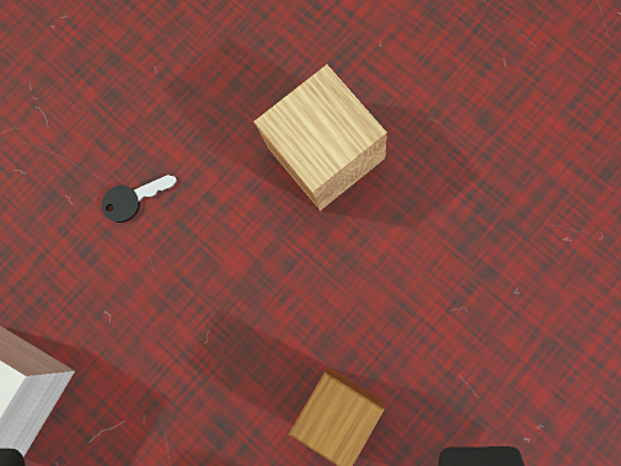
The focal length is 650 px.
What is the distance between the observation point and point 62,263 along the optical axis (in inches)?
13.23

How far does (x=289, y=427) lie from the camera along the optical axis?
31.3cm

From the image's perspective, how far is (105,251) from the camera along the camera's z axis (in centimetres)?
33.5

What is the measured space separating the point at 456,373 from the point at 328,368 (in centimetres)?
6.1

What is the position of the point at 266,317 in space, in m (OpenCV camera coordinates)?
(-0.022, 0.042, 0.322)

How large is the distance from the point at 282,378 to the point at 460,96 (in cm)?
16.9

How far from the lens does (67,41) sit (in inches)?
14.03

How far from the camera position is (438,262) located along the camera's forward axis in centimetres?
31.8

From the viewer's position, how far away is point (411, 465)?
30.5 centimetres

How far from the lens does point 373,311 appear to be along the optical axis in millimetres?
318

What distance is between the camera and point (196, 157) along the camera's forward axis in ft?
1.11

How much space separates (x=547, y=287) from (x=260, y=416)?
0.15m

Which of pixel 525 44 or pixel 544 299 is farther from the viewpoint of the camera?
pixel 525 44

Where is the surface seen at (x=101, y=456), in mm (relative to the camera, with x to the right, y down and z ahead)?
(-100, 107, 319)

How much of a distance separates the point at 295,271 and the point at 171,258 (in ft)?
0.21
